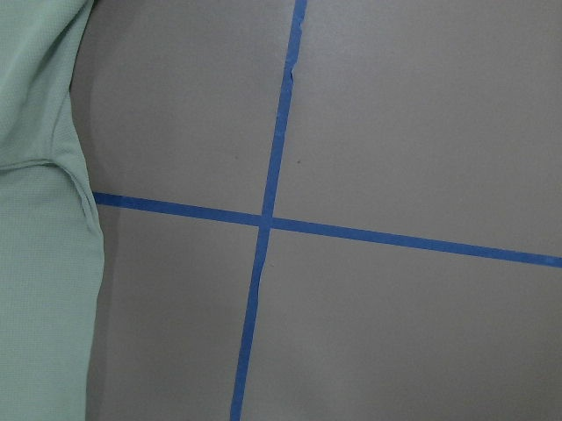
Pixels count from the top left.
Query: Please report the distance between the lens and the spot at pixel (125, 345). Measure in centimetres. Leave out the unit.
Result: 34.9
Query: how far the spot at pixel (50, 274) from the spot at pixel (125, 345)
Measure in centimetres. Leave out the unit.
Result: 8.6
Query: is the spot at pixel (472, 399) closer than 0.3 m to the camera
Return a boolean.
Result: False
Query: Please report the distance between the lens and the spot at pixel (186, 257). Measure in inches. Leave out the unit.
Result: 13.8
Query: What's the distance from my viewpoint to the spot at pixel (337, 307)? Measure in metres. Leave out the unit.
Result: 0.371
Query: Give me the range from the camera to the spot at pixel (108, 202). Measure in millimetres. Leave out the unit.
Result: 341
